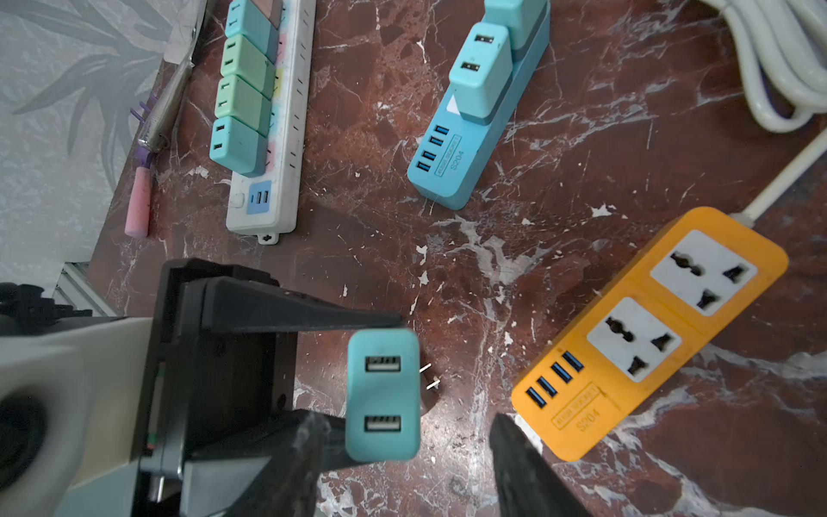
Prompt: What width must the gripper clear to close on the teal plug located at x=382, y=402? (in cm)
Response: About 2.5 cm.

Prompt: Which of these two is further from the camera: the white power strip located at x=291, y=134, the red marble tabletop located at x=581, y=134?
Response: The white power strip.

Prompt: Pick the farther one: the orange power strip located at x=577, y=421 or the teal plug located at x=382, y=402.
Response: The orange power strip.

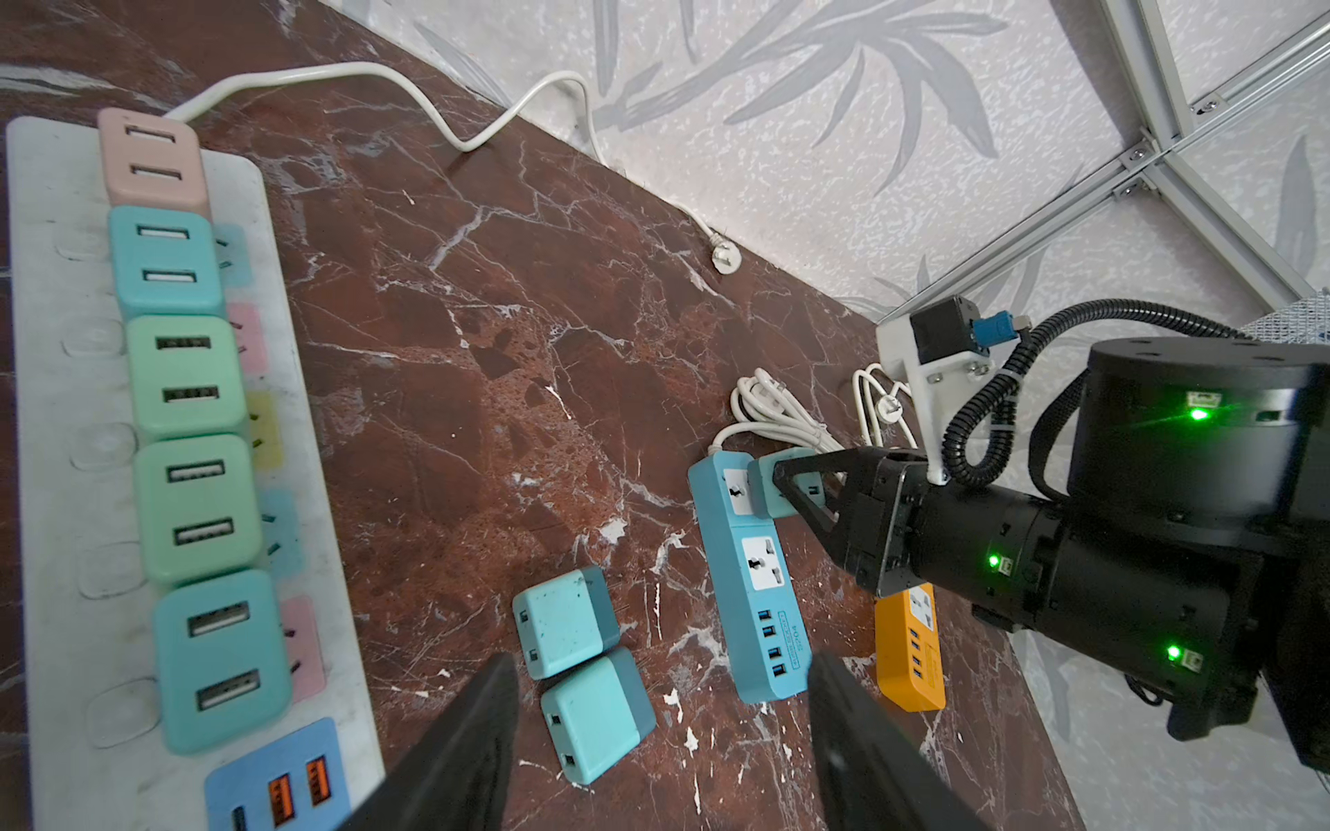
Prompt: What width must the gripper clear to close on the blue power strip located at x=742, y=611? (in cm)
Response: About 5.4 cm.

